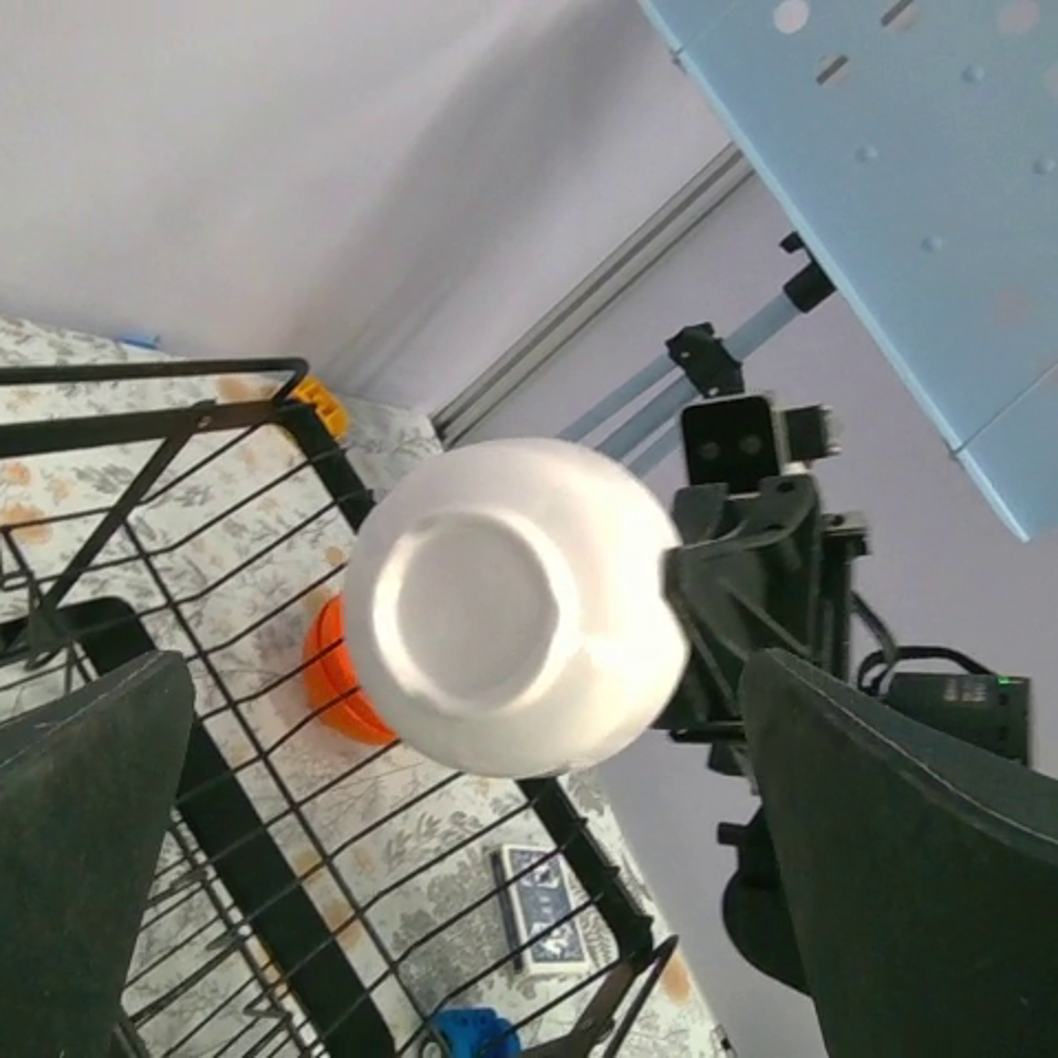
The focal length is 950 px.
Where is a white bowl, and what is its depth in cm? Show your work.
Position in the image: (516, 644)
Edges: (500, 442), (526, 776)
Size in the image = sqrt((526 - 500)^2 + (776 - 442)^2) = 335 px
Actual size: about 9.7 cm
Distance = focal length * actual size / size in the image = 950 * 9.7 / 335 = 27.5 cm
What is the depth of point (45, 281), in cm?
66.0
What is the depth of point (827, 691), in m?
0.120
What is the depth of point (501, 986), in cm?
62.9
